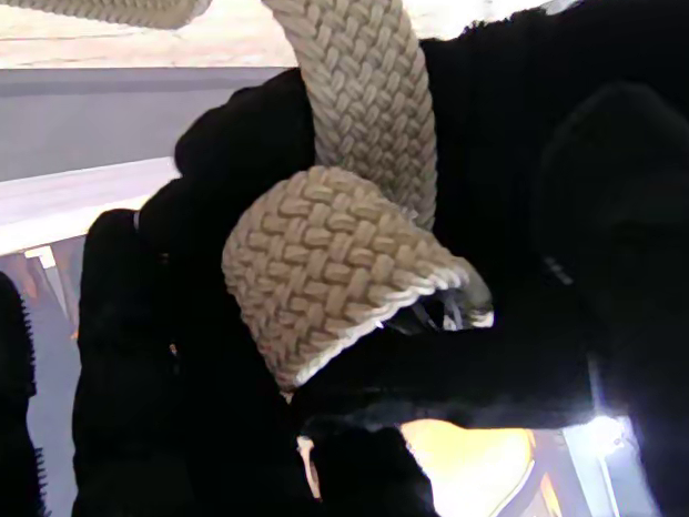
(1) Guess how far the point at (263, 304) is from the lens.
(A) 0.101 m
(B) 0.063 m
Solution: (A) 0.101 m
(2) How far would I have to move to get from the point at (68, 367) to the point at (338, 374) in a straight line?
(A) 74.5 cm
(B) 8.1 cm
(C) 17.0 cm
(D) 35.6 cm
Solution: (D) 35.6 cm
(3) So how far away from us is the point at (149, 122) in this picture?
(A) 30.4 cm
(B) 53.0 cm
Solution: (B) 53.0 cm
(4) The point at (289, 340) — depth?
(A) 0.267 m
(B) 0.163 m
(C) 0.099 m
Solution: (C) 0.099 m
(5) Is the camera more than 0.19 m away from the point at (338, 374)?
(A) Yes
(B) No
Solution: (B) No
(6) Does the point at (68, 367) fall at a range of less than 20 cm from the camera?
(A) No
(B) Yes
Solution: (A) No
